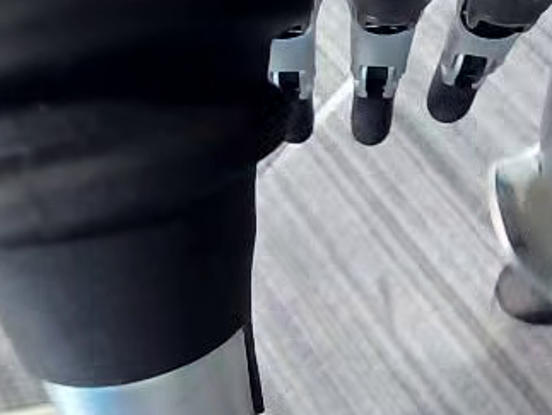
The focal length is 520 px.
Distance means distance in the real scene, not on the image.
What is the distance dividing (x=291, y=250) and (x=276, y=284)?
41 millimetres

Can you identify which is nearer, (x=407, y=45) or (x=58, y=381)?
(x=58, y=381)

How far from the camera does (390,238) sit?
1.651 feet

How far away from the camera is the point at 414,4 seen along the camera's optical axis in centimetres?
11.6

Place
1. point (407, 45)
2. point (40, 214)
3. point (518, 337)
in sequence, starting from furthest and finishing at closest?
point (518, 337) > point (407, 45) > point (40, 214)

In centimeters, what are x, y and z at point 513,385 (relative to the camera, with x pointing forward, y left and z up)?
(42.8, -20.7, -15.5)

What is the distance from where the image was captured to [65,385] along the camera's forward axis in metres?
0.067

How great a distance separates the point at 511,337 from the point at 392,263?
0.126m

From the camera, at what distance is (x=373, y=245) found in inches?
20.11

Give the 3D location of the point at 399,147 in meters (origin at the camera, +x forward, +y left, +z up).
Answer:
(0.515, -0.123, 0.059)

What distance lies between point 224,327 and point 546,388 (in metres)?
0.440

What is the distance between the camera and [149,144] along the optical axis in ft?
0.174

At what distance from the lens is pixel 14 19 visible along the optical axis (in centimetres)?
4.6

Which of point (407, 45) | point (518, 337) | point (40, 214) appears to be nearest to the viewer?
point (40, 214)

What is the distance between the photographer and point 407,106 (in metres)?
0.518

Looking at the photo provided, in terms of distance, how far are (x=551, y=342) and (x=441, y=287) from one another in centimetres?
10.2

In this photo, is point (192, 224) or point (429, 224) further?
point (429, 224)

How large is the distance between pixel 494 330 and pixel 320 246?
18.9cm

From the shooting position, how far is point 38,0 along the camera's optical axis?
0.046 meters

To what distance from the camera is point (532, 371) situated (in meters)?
0.423

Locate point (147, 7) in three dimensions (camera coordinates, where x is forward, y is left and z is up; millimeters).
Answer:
(49, 12, 18)

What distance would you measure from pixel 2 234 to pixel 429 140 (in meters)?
0.486
